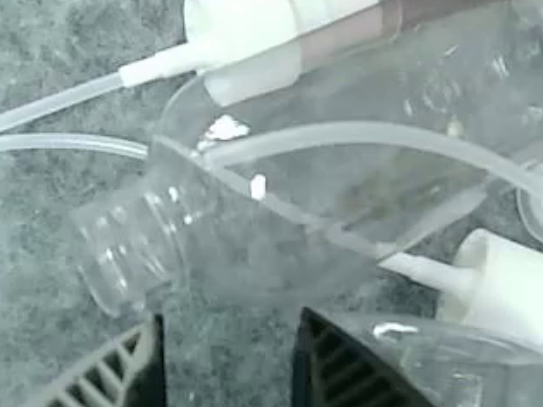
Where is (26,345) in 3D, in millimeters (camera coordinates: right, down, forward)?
(-52, 30, 161)

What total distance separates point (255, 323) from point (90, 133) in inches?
2.20

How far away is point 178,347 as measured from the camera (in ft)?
0.553

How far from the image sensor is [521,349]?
0.160m

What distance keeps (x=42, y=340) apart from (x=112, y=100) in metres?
0.055

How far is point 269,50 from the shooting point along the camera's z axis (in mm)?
166

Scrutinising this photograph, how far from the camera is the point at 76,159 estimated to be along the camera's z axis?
0.171 m

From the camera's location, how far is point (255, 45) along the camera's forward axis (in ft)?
0.546

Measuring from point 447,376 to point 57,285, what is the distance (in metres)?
0.084

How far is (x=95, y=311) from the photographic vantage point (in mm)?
165

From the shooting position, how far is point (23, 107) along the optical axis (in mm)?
171

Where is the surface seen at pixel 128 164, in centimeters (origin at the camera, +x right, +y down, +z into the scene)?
(-3.2, -0.9, 17.3)

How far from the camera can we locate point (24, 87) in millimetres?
173

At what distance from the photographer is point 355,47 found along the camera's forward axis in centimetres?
16.7

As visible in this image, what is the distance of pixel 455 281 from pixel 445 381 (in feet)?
0.068

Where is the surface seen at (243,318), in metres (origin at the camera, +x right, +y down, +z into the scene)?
(-0.006, 0.026, 0.172)
